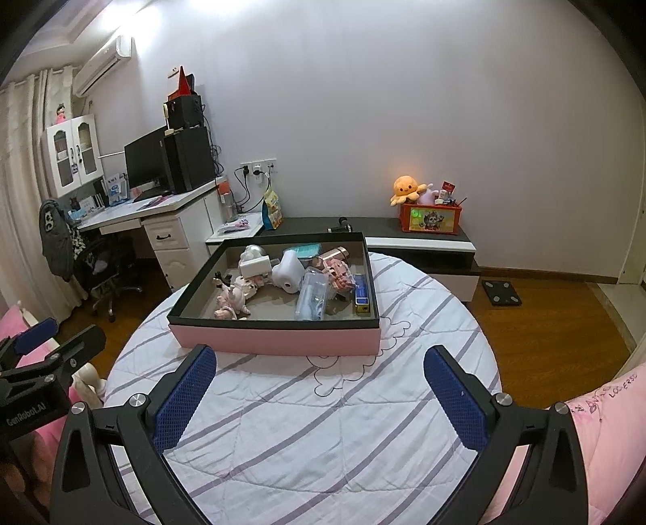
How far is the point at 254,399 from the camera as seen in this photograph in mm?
252

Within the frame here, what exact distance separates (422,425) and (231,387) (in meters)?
0.219

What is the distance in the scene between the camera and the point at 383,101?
107.4 centimetres

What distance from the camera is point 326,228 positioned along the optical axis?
53.64 inches

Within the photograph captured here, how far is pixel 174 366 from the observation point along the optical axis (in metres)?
0.288

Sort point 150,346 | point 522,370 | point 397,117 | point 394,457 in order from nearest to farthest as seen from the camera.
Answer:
point 394,457 → point 150,346 → point 522,370 → point 397,117

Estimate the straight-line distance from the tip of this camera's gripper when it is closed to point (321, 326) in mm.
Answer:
143

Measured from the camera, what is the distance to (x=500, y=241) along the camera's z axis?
1355mm

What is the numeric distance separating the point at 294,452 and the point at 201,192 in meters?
1.383

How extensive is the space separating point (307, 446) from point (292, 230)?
1273 mm

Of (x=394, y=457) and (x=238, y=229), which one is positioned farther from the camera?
(x=238, y=229)

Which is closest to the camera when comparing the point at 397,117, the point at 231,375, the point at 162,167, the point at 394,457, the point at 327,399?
the point at 394,457

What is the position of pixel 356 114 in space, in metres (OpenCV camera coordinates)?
(0.212, -0.890, 1.147)

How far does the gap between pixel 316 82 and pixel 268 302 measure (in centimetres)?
130.8

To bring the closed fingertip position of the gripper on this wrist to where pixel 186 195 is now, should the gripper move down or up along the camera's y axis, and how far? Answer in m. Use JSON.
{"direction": "up", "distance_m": 0.474}

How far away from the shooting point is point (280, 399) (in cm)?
25.1

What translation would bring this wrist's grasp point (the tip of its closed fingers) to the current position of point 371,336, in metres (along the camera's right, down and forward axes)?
(0.060, 0.031, 0.145)

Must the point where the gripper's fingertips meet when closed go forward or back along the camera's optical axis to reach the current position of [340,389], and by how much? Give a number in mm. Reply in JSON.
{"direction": "forward", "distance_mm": 126}

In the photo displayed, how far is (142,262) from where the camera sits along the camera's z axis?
2051mm

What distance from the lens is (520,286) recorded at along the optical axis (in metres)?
1.357

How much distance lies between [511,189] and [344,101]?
45.52 inches

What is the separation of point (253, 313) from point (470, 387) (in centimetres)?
33.7

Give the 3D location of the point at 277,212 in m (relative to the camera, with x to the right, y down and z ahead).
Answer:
(-0.242, -0.393, 1.466)

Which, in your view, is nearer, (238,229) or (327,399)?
(327,399)

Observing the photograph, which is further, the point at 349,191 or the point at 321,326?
the point at 349,191

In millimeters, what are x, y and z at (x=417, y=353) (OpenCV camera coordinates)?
(123, 95, 280)

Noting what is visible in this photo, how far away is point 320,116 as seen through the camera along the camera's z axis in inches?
46.71
